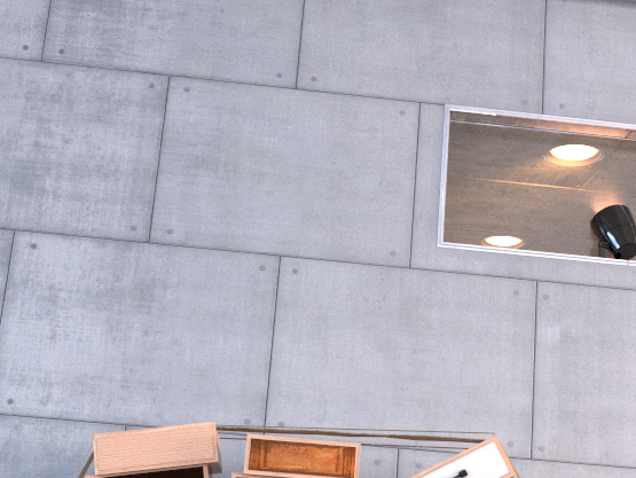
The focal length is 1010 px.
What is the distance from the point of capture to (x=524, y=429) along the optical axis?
375cm

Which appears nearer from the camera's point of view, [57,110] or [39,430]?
[39,430]

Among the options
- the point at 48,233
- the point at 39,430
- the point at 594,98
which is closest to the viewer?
the point at 39,430

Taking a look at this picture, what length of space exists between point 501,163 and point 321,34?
898mm

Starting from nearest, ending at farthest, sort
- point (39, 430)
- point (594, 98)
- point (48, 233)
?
1. point (39, 430)
2. point (48, 233)
3. point (594, 98)

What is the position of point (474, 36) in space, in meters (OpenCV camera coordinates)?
(0.64, -0.83, 4.24)

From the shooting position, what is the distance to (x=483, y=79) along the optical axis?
4.18 meters

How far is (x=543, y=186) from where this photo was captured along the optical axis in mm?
4171

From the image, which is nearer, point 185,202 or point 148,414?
point 148,414

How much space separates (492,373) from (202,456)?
1.33 meters

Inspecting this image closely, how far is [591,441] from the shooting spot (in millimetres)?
3750

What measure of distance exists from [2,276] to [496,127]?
2050mm

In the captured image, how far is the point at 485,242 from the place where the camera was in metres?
4.08

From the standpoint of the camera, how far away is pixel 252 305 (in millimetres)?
3830

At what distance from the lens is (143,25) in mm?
4156

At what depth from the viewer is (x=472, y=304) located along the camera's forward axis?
12.7ft

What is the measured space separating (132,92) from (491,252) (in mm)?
1540

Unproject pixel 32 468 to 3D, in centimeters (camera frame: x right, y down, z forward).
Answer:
(-102, 82, 359)

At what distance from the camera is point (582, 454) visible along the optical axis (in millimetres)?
3732

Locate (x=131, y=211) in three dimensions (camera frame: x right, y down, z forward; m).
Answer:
(-0.71, -0.10, 3.91)

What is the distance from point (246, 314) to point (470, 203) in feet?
3.38

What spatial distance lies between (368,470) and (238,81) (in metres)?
1.61

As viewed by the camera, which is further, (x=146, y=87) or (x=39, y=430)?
(x=146, y=87)
